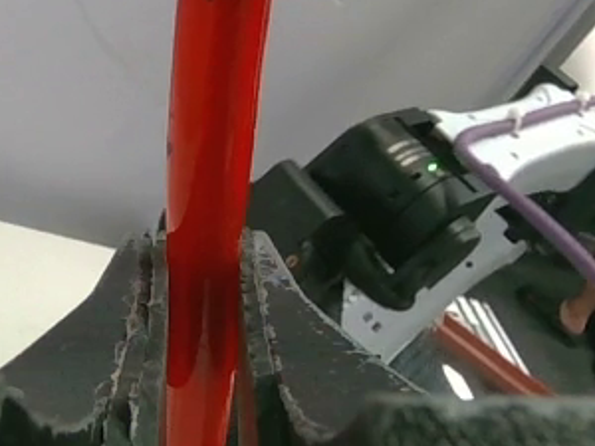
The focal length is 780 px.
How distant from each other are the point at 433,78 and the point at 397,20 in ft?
0.310

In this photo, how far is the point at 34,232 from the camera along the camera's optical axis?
2.596 ft

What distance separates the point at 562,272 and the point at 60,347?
348.3 centimetres

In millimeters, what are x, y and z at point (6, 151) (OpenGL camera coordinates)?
(-303, 74, -780)

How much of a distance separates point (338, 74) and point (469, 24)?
14.8 centimetres

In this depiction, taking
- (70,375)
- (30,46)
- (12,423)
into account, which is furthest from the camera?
(30,46)

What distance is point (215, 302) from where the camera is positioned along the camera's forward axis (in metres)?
0.130

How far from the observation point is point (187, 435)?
0.141 m

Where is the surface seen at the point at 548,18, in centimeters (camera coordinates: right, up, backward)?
(27.0, 22.2, -85.8)

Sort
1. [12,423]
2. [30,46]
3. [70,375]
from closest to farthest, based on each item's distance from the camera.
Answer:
[12,423]
[70,375]
[30,46]

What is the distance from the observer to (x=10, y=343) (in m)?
0.676

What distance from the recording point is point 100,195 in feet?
2.810

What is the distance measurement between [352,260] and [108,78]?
18.33 inches

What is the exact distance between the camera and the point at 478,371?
1.077 metres

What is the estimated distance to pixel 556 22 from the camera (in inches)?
34.09

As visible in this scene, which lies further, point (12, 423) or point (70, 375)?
point (70, 375)

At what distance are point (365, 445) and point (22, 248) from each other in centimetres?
77.7

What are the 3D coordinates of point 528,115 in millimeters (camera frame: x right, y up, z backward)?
(144, 68, -502)

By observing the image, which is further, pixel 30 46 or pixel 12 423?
pixel 30 46

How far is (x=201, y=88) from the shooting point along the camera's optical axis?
0.110 meters

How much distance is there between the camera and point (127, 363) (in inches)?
3.26

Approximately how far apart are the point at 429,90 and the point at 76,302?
44.6cm
